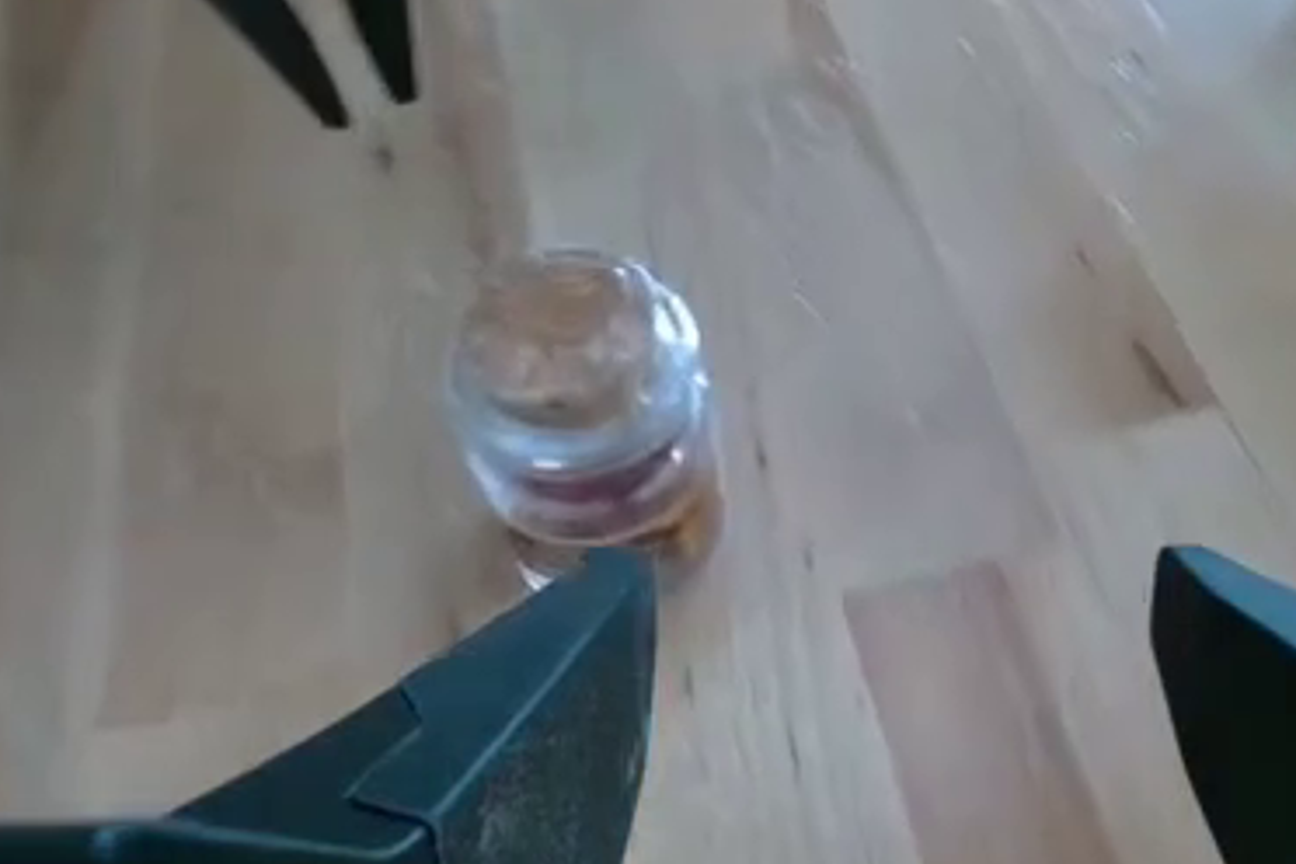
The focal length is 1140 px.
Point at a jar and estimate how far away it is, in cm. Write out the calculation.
Pixel: (580, 371)
Endpoints: (454, 420), (709, 413)
Size in pixels = √((709 - 454)² + (420 - 413)²) = 255 px
Actual size ≈ 3.9 cm
Distance = focal length × actual size / size in pixels = 1140 × 3.9 / 255 = 17.4 cm
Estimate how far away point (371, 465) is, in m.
0.225
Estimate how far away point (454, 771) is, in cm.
6.4
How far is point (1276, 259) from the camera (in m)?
0.255
